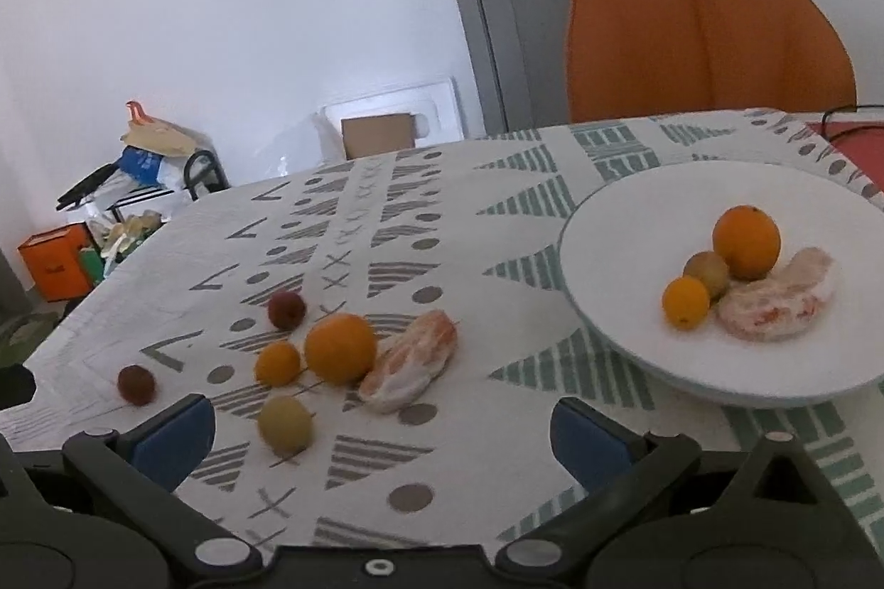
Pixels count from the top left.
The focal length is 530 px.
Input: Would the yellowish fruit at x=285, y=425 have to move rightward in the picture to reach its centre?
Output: Yes
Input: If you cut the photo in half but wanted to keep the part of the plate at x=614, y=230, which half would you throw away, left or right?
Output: Left
